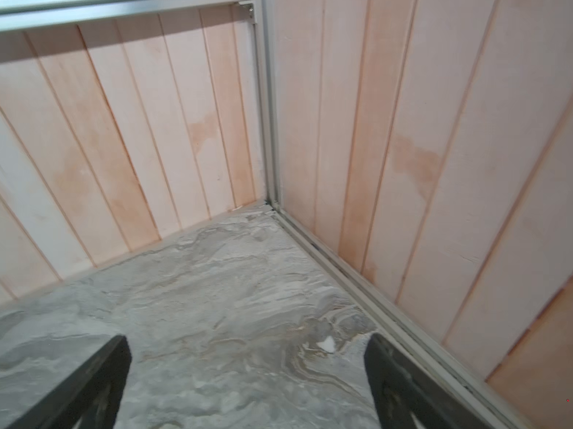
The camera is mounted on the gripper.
what's the real distance the spot at (380, 160) to the spot at (231, 367)
Use centimetres. 32.5
Would you say the spot at (132, 134) is behind the spot at (456, 276), depth-wise, from the camera's view? yes
If I'm looking through this camera, how far away is the spot at (50, 129)? Use centimetres. 32.0
the spot at (380, 160) vs the spot at (430, 157), which is further away spot at (380, 160)
What's the as-the-crow-flies distance from the spot at (456, 276) to the spot at (132, 134)? Use centimetres. 50.5
From the camera, how far is the spot at (32, 28)? Use centimetres. 26.8
